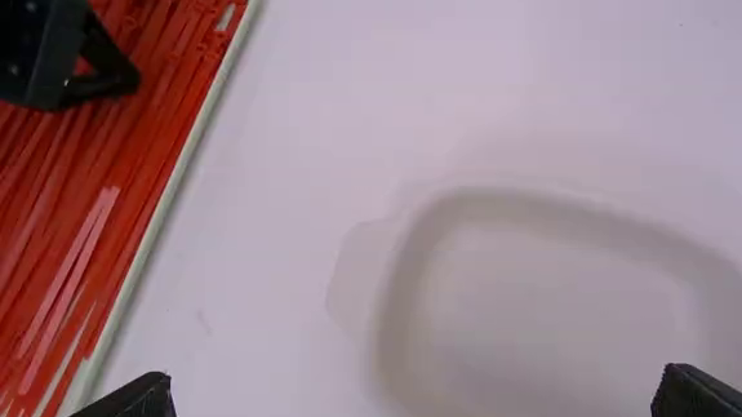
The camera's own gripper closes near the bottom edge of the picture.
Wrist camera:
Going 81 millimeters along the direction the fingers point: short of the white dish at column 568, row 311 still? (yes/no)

yes

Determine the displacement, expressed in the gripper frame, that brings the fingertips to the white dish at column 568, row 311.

right 8.5 centimeters / down 10.2 centimeters / forward 16.3 centimeters

